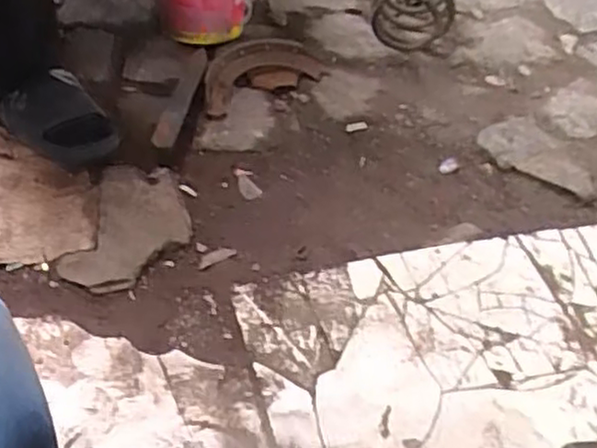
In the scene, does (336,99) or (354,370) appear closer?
(354,370)

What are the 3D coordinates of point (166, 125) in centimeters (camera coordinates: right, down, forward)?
(-19.7, -14.5, 101.4)

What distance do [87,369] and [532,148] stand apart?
2.303ft

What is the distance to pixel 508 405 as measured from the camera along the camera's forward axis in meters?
0.821

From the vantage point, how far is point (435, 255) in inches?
37.55

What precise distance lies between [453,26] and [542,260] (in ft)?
1.610

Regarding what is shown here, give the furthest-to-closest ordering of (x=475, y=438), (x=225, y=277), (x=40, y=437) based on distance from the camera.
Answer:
(x=225, y=277)
(x=475, y=438)
(x=40, y=437)

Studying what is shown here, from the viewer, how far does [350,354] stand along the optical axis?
838 mm

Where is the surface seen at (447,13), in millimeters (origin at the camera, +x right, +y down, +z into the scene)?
(251, -367, 1276)

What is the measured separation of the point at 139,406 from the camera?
0.758 metres

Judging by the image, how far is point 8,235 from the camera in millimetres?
863

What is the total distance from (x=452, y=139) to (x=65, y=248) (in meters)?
0.596

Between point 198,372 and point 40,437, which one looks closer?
point 40,437

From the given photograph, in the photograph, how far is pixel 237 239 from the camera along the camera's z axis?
3.080 ft

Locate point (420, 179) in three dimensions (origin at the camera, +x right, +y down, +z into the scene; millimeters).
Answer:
(170, -64, 1050)

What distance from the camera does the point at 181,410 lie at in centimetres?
76.3

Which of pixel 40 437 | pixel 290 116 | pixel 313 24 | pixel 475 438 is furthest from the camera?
pixel 313 24

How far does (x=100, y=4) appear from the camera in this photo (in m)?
1.252

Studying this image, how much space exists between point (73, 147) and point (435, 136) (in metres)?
0.543

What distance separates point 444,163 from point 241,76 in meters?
0.344

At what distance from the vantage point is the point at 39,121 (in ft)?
3.091

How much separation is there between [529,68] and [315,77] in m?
0.359

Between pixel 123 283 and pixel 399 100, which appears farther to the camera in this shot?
pixel 399 100
